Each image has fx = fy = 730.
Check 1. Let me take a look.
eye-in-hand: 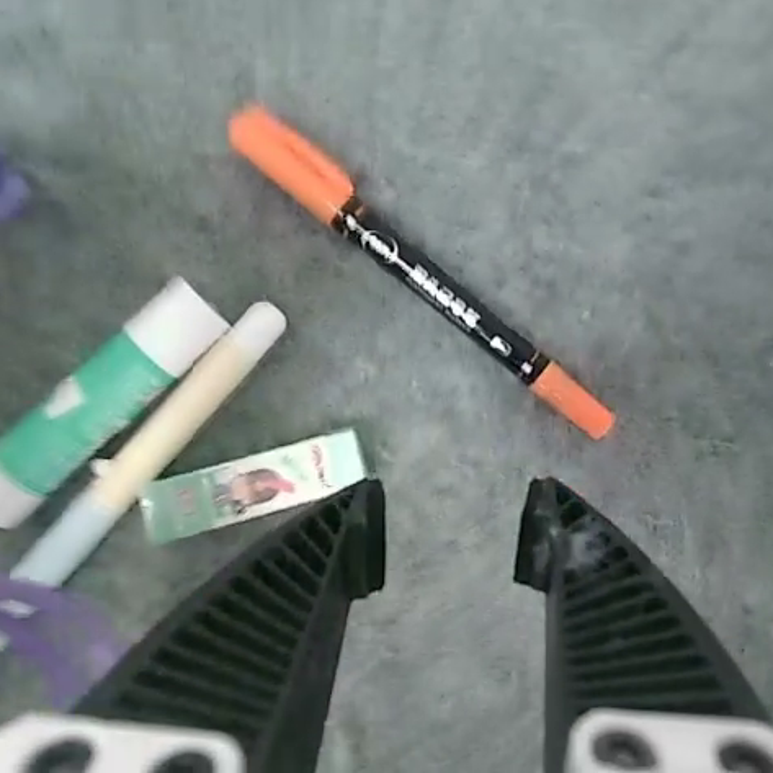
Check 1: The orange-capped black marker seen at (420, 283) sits 213 millimetres from the camera.
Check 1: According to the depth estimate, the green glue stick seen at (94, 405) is 195 millimetres from the camera.
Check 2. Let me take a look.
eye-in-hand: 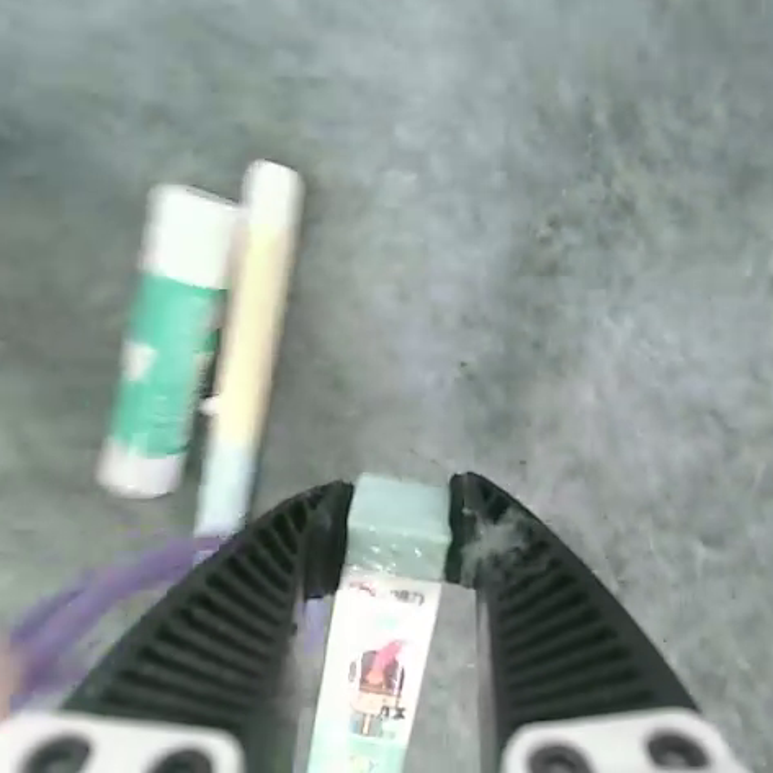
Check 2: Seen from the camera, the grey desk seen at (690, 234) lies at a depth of 178 millimetres.
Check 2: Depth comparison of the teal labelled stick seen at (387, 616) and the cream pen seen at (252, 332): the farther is the cream pen.
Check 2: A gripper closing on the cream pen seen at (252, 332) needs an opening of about 14 millimetres.
